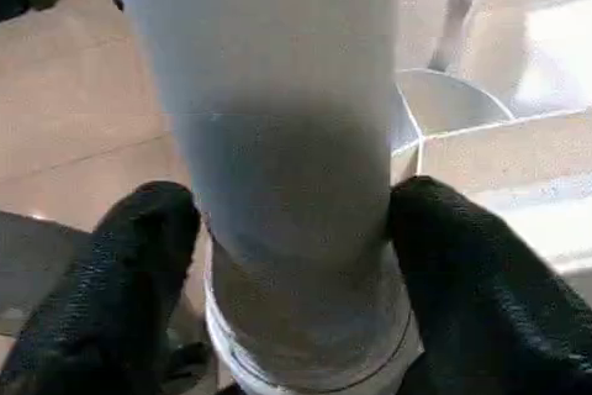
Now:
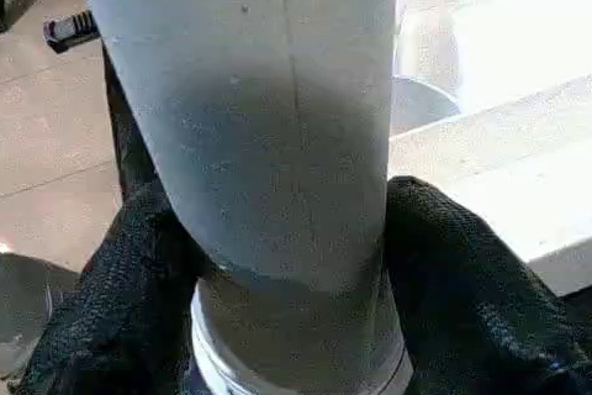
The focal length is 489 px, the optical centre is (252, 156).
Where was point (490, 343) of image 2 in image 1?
on the gripper
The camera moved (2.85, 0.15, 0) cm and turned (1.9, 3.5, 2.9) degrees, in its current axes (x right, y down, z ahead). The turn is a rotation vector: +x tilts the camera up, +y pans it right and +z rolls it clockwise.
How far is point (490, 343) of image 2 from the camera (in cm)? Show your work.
In image 1: it moves with the camera, so can't triangulate
Depth by eye ≈ 6.6 cm
